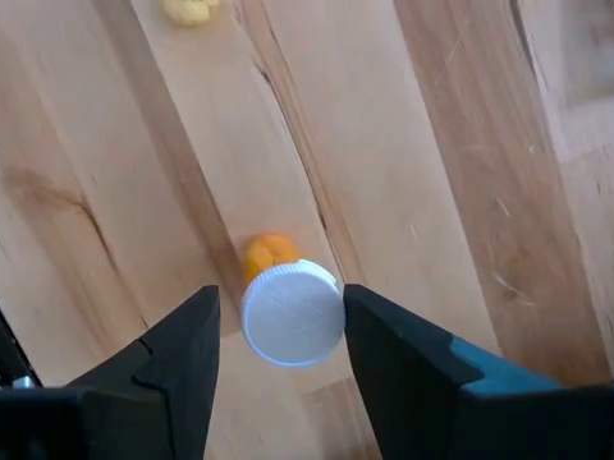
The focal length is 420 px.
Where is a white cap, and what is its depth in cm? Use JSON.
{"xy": [293, 299], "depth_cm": 10.0}
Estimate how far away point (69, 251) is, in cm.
16.0
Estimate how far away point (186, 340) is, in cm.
7.3
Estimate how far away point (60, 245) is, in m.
0.160
